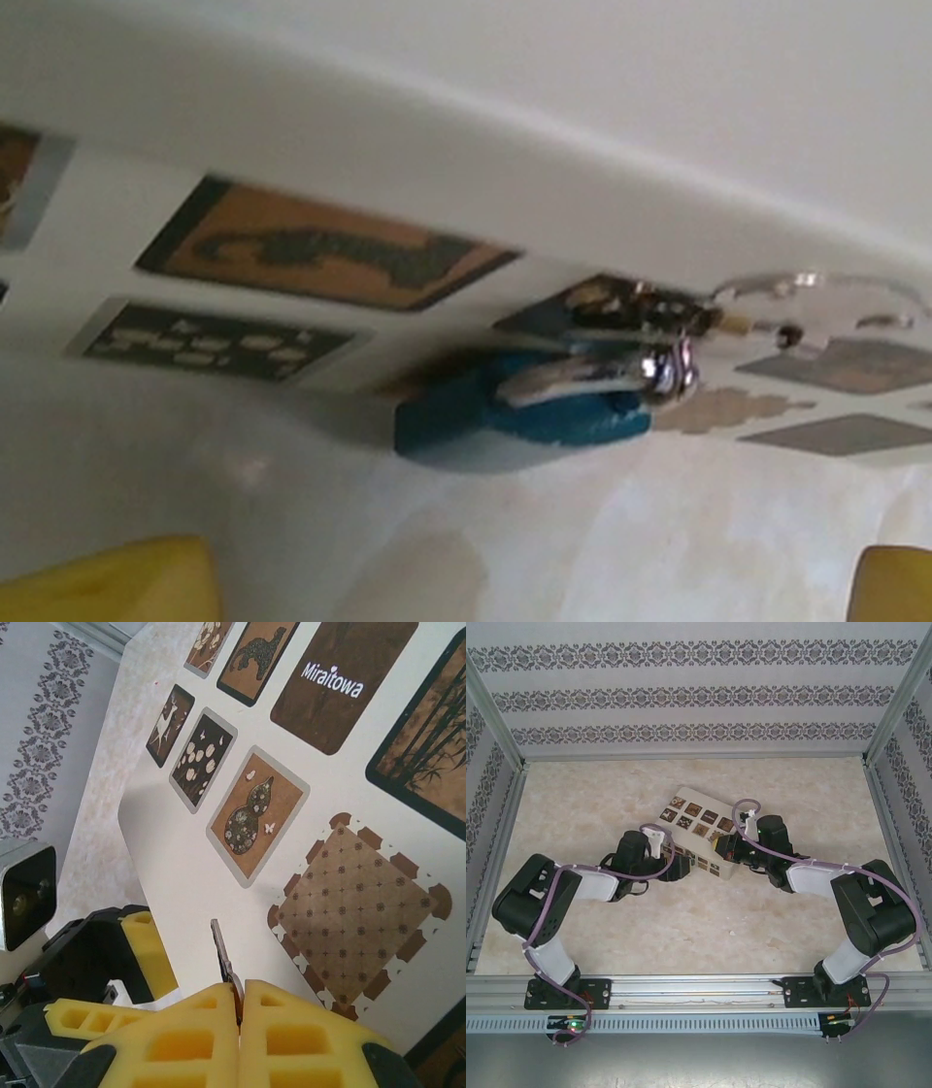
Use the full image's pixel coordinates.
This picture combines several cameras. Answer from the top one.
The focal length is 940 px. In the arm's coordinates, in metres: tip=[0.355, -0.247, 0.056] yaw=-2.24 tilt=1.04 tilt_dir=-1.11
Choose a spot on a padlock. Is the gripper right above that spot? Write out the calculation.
Padlock: pixel (519, 413)
Spot straight below the gripper: (355, 612)
Gap right in the image ≈ 0.002 m
Gap up in the image ≈ 0.020 m
Image right, in the arm's axes = (cos(yaw), sin(yaw)) = (cos(-2.24), sin(-2.24)) = (-0.620, -0.784)
Image up, in the arm's axes = (-sin(yaw), cos(yaw)) = (0.784, -0.620)
Move = gap right * image right + gap up * image up = 0.002 * (-0.620, -0.784) + 0.020 * (0.784, -0.620) = (0.014, -0.014) m
Target = tip + move = (0.355, -0.247) + (0.014, -0.014) = (0.369, -0.261) m
Distance to move = sqrt(0.014^2 + (-0.014)^2) = 0.01980 m
Lined up (within 0.02 m)? 0.01980 < 0.02, so yes
